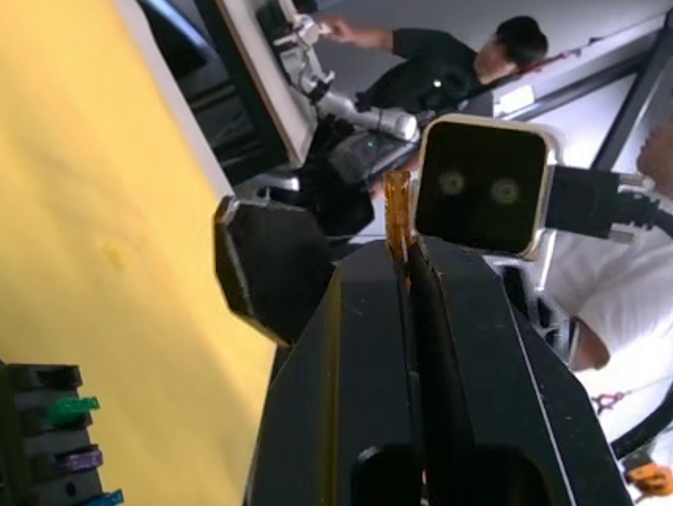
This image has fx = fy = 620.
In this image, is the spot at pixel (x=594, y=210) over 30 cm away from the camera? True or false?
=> false
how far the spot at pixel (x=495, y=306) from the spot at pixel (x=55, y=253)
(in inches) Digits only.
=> 11
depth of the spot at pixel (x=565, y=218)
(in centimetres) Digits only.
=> 19
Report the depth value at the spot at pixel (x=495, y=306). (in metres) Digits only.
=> 0.07
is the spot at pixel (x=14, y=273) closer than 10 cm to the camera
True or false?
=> false
